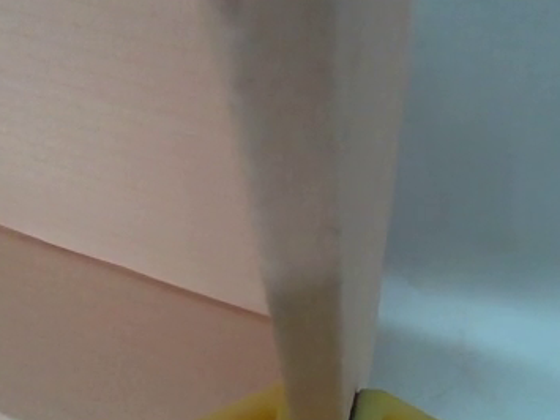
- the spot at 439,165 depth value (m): 0.15
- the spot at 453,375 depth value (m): 0.15
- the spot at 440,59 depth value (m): 0.15
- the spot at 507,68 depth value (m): 0.14
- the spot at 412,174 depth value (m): 0.15
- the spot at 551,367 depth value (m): 0.14
